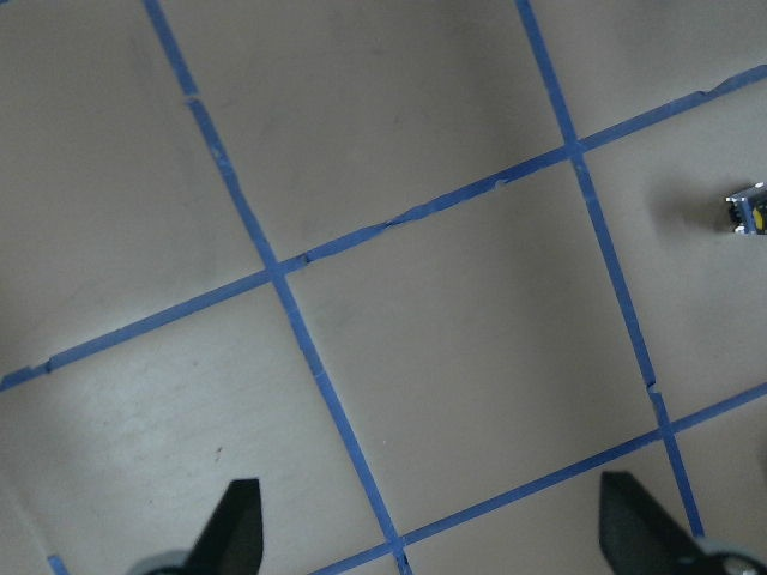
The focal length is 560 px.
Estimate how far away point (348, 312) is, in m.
0.42
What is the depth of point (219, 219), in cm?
40.1
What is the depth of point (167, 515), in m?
0.43
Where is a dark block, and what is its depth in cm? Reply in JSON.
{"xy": [748, 212], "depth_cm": 41.0}
